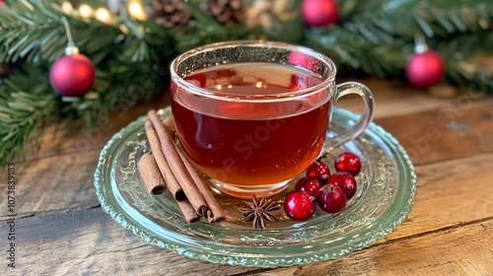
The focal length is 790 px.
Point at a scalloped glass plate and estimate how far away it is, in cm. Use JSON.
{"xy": [281, 235], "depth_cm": 40.8}
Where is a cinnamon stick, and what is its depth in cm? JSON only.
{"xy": [177, 166], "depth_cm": 45.3}
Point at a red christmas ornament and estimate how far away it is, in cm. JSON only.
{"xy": [72, 70], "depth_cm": 54.7}
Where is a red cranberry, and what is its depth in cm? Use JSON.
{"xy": [331, 198], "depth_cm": 42.7}
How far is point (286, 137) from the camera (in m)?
0.428
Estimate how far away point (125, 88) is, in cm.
60.4
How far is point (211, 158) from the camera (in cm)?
43.8
